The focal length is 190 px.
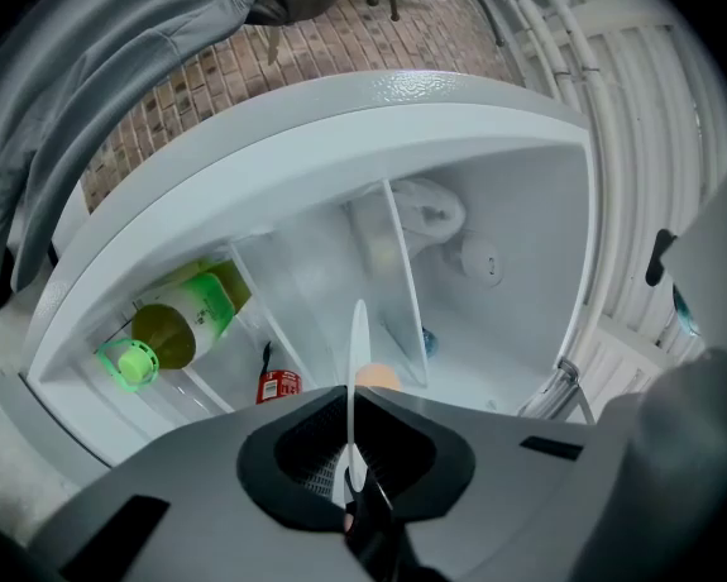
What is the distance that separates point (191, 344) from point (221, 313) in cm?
6.3

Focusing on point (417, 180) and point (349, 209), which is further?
point (349, 209)

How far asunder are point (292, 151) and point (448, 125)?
77 mm

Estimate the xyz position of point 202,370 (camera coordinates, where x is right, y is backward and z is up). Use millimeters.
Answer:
(-426, -390, -212)

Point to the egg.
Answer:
[379, 376]

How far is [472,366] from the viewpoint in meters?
0.391

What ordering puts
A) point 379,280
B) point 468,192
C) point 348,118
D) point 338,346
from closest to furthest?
point 348,118
point 468,192
point 379,280
point 338,346

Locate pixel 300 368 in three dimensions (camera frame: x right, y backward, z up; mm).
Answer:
(-99, -279, -124)

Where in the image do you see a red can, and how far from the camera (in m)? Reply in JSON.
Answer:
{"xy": [280, 386], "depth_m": 0.353}

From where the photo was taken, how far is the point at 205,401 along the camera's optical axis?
24.7cm

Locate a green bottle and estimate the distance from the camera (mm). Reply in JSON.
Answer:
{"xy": [183, 330], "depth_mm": 154}

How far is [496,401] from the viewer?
1.002 ft

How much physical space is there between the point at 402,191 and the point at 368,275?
27.2 centimetres

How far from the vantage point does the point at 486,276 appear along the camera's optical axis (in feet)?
1.244

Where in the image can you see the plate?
[357,343]

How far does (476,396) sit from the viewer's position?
33.1cm

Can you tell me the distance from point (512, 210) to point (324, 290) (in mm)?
475

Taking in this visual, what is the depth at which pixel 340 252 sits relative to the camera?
0.513 metres

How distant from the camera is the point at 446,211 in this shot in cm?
32.2

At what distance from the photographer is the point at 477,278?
0.412 metres

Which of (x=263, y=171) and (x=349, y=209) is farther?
(x=349, y=209)
